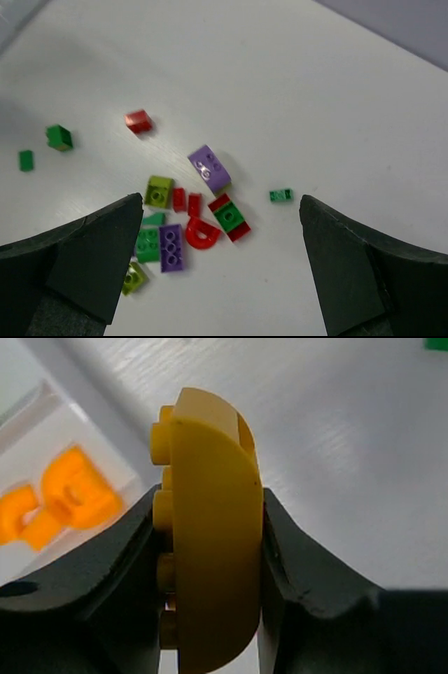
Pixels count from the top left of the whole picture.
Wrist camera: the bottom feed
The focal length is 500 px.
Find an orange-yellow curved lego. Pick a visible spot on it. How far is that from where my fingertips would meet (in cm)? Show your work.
Where the fingertips would meet: at (212, 495), depth ~ 14.9 cm
Orange-yellow curved lego: at (210, 524), depth ~ 10.8 cm
Forward = object depth - fingertip depth = 10.8 - 14.9 = -4.1 cm
Right of the fingertips ~ 0.1 cm
Down from the fingertips ~ 0.1 cm
Total distance = sqrt(forward**2 + right**2 + down**2) = sqrt((-4.1)**2 + 0.1**2 + 0.1**2) = 4.1 cm
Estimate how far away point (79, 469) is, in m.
0.30
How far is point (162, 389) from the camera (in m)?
0.30
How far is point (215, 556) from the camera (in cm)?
11.0
